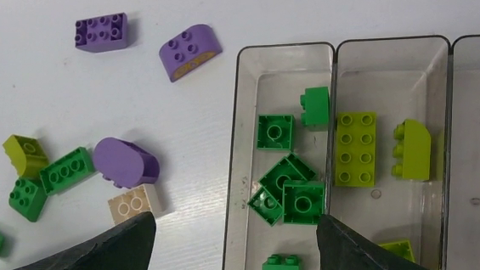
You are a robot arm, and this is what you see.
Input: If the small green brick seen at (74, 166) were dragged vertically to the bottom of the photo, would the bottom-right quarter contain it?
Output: no
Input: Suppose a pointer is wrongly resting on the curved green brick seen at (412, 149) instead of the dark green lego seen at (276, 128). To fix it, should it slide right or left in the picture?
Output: left
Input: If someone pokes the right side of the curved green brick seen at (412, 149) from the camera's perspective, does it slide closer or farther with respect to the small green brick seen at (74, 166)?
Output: closer
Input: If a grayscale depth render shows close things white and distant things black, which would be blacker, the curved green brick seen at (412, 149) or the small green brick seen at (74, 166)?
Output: the small green brick
